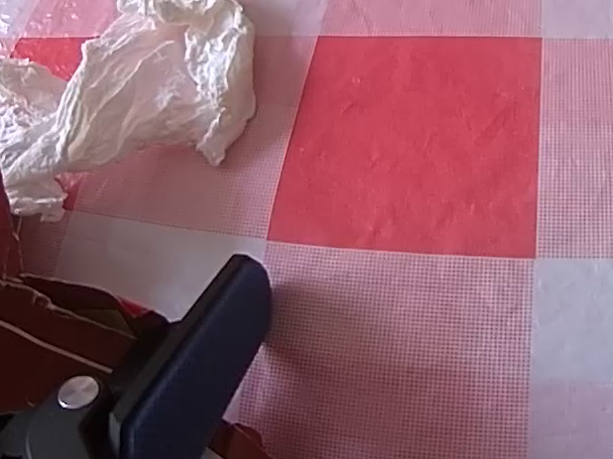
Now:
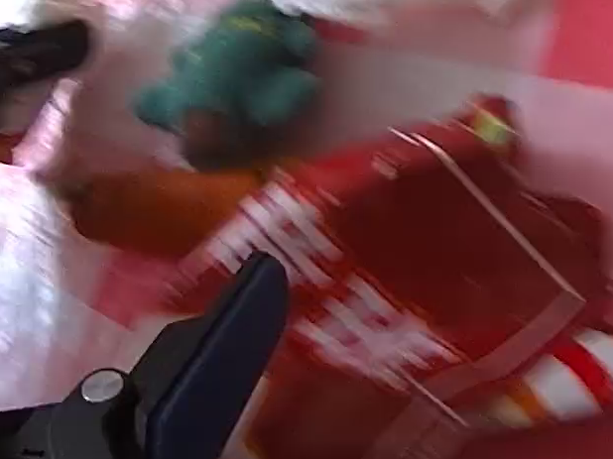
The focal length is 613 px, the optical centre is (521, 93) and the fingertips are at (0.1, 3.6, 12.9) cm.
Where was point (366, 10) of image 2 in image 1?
[38, 181]
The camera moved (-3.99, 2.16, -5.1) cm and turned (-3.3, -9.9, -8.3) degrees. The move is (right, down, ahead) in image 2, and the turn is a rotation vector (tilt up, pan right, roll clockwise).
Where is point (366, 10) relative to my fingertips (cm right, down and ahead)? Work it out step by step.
Same point in image 1: (38, 181)
Lens distortion: too large to triangulate
Estimated depth ≈ 16.4 cm
Right of the camera ≈ -4.3 cm
Down from the camera ≈ -2.3 cm
Offset = (right, down, depth) - fingertips = (-4.3, -2.3, 16.4) - (0.1, 3.6, 12.9) = (-4.4, -5.9, 3.5) cm
Between the fingers? no
